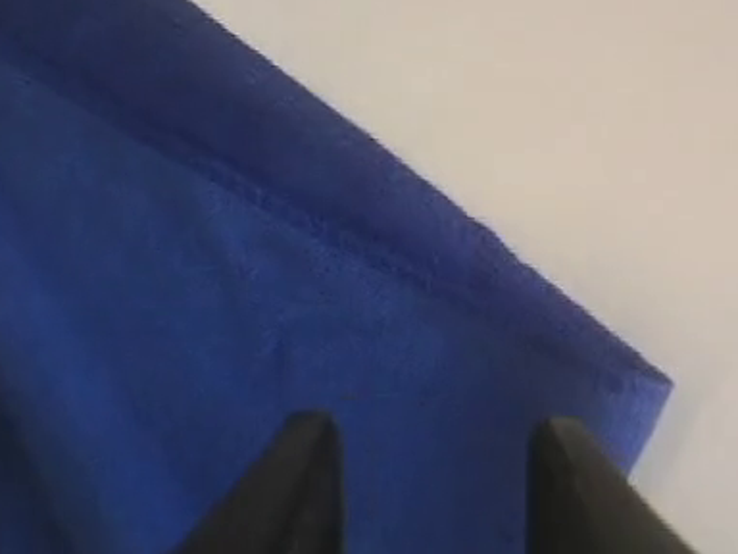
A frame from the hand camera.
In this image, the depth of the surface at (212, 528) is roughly 4 inches.
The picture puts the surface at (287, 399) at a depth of 8 inches.
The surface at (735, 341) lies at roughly 9 inches from the camera.
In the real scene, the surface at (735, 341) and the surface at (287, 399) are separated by 4 inches, point to point.
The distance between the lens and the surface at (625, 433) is 8 inches.
